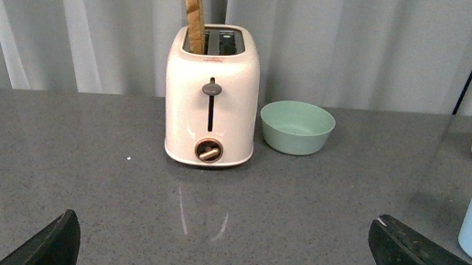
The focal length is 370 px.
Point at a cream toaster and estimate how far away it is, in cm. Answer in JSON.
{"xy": [212, 86], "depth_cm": 45.1}
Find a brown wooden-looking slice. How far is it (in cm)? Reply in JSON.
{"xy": [194, 10], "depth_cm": 50.3}
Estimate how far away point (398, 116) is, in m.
0.72
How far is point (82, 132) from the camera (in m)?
0.65
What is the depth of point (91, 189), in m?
0.51
